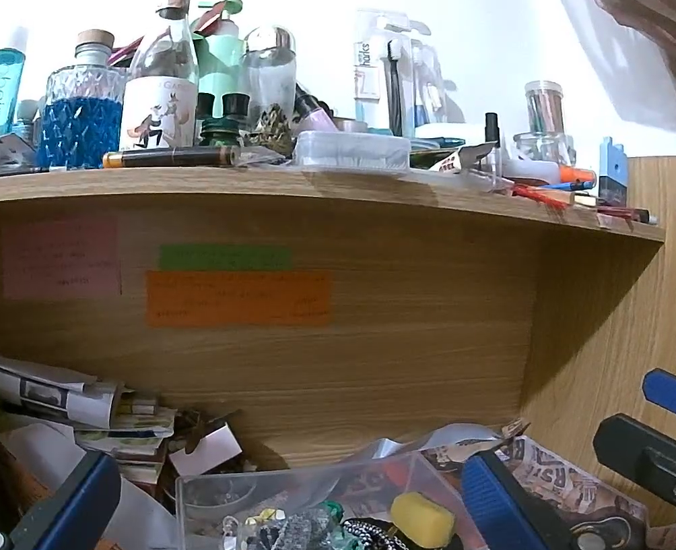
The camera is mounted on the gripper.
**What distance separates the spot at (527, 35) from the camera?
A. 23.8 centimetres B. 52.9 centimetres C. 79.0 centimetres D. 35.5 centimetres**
B.

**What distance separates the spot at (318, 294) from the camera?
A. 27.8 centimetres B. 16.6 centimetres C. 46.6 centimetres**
C.

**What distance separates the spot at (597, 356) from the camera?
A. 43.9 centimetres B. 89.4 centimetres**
A.

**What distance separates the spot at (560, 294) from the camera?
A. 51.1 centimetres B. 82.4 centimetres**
A.

